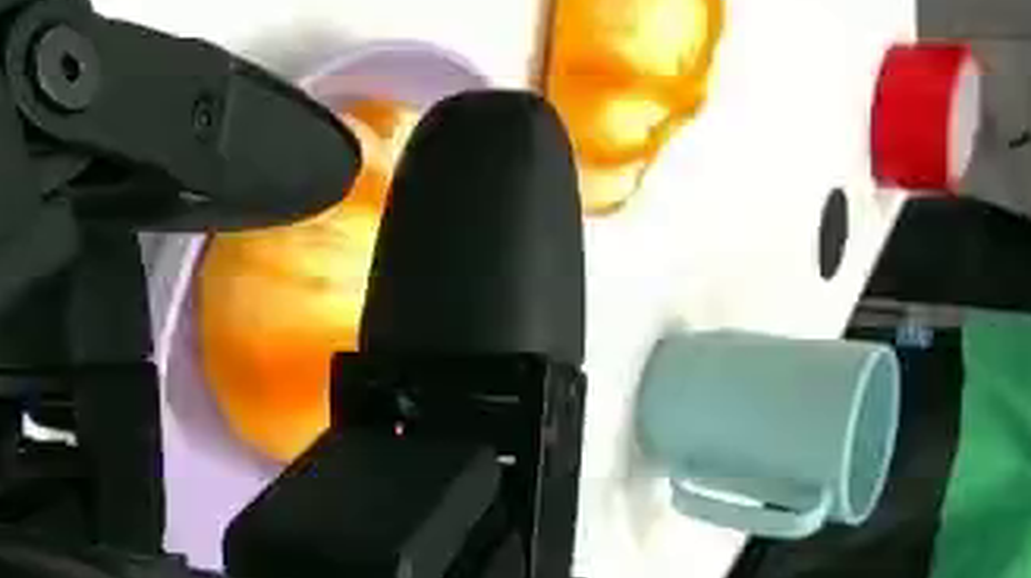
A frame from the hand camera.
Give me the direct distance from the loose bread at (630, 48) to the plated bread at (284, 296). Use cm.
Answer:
19.5 cm
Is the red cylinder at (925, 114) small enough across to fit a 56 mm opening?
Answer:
No
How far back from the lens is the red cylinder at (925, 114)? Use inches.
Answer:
30.4 in
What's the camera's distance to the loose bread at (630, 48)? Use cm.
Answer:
42.5 cm
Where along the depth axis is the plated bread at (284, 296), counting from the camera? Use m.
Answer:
0.293 m
